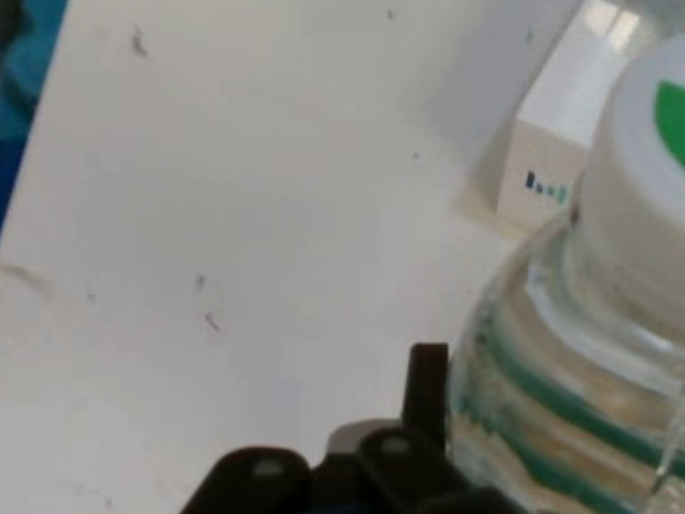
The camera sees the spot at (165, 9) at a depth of 549 millimeters.
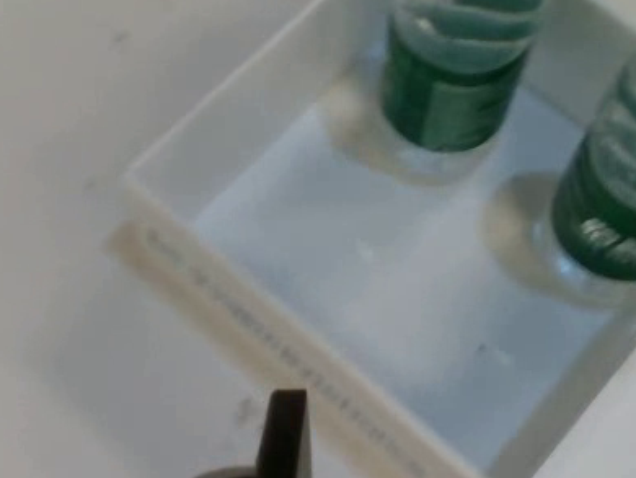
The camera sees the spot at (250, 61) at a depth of 410 millimeters.
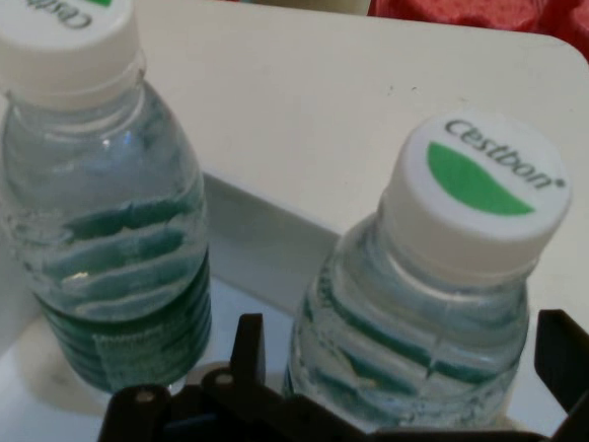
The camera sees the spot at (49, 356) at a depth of 283 millimeters.
